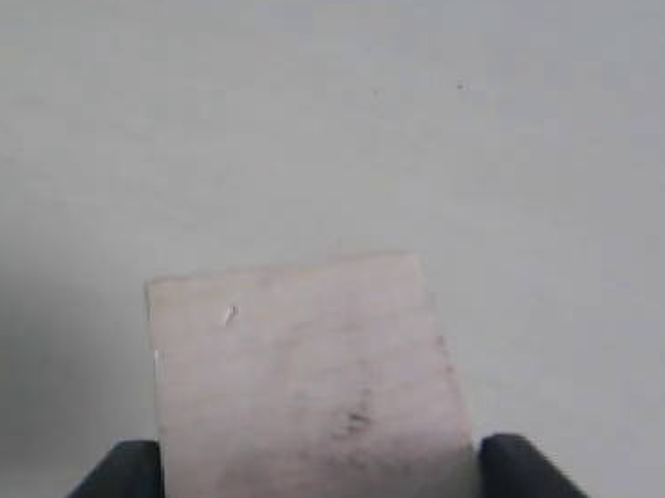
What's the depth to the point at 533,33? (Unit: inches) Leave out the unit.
9.5
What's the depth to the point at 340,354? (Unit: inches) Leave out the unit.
4.7
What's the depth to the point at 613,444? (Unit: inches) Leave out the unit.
7.7
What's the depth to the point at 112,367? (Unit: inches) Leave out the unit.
7.6
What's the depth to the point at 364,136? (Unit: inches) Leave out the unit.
8.8
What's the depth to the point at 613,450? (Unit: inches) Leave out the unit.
7.7
